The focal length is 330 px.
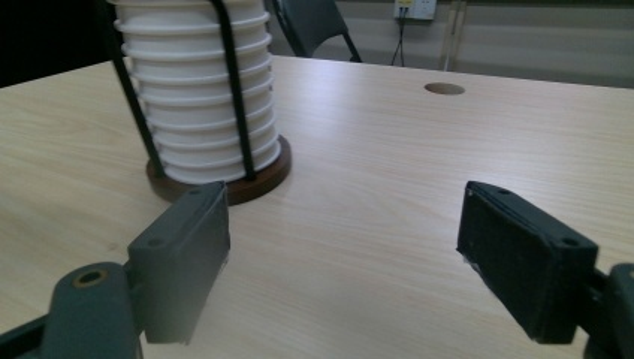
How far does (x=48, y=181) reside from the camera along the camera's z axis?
241 mm

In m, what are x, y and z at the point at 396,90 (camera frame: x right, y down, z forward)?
(0.100, -0.110, 0.405)

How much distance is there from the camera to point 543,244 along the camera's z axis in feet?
0.220

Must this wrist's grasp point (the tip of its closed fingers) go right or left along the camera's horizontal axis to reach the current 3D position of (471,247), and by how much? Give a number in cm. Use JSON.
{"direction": "right", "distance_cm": 3.6}

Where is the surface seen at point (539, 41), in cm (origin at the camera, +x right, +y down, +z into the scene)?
(90.9, -56.3, 131.7)

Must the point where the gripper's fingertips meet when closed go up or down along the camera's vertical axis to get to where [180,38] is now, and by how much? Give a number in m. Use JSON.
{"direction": "up", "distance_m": 0.078}

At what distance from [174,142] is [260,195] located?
6.4cm

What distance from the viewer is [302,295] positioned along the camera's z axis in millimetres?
155

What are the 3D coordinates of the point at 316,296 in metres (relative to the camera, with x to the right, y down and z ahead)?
(0.000, 0.056, 0.154)

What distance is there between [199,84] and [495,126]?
27.4 cm

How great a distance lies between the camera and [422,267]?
169 millimetres

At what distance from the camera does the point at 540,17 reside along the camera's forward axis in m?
1.279

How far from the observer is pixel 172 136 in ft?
0.647

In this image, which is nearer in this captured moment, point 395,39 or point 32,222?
point 32,222

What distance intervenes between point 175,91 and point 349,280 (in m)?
0.138

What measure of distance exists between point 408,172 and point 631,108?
29.8 centimetres

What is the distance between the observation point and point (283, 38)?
1.707 metres

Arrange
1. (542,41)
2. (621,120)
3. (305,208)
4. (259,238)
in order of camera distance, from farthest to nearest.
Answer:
(542,41)
(621,120)
(305,208)
(259,238)

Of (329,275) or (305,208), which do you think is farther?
(305,208)

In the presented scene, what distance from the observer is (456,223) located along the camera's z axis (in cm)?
19.6

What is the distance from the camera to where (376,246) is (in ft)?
0.597

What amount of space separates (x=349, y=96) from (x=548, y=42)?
1366 mm

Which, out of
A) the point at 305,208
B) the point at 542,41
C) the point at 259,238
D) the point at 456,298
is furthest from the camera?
the point at 542,41

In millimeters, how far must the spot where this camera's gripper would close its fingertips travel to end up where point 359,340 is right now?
66

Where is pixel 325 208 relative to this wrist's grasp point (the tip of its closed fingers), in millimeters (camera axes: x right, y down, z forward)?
(-3, 13, 97)

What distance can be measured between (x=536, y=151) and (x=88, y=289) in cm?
31.3
